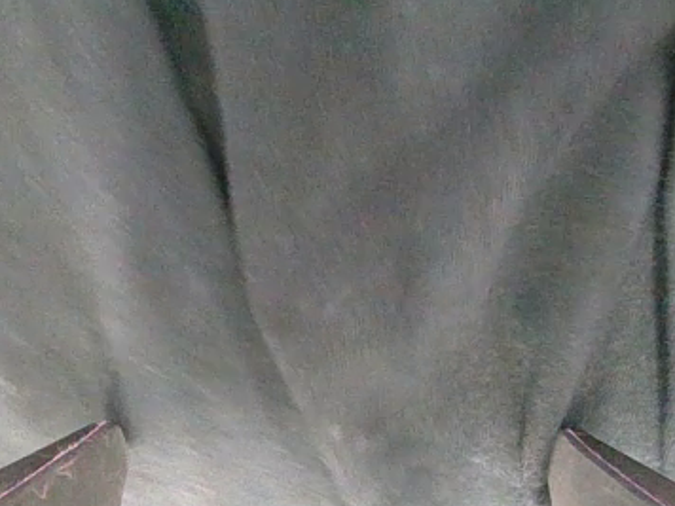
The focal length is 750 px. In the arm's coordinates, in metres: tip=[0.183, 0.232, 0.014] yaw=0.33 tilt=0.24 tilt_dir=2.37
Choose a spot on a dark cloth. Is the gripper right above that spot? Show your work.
Dark cloth: at (334, 196)
Going straight down, the gripper lands at: (330, 444)
Gap right in the image ~ 0.002 m
Gap up in the image ~ 0.054 m
Image right, in the arm's axes = (cos(yaw), sin(yaw)) = (cos(0.33), sin(0.33)) = (0.946, 0.324)
Image up, in the arm's axes = (-sin(yaw), cos(yaw)) = (-0.324, 0.946)
Move = gap right * image right + gap up * image up = 0.002 * (0.946, 0.324) + 0.054 * (-0.324, 0.946) = (-0.016, 0.052) m
New position = tip + move = (0.183, 0.232) + (-0.016, 0.052) = (0.167, 0.284) m
Length of the move = sqrt((-0.016)**2 + 0.052**2) = 0.054 m
Lined up (within 0.02 m)? 0.054 >= 0.02, so no
